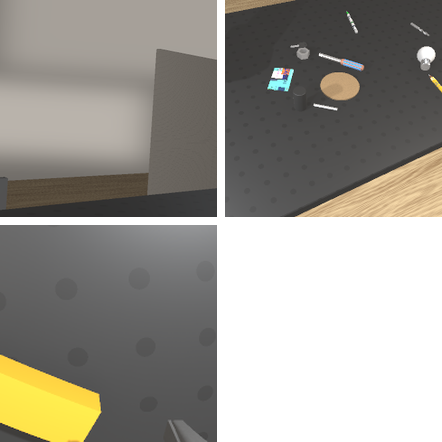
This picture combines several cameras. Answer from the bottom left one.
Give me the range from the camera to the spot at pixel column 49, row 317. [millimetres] Its depth is about 146 millimetres.
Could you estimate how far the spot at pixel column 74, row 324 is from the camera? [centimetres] 14.8 centimetres.
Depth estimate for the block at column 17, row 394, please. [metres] Somewhere near 0.137 metres.
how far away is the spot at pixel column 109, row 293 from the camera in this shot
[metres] It's 0.145 metres away.
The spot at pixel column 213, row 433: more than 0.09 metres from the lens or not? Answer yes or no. Yes.
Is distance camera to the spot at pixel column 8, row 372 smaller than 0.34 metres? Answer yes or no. Yes.
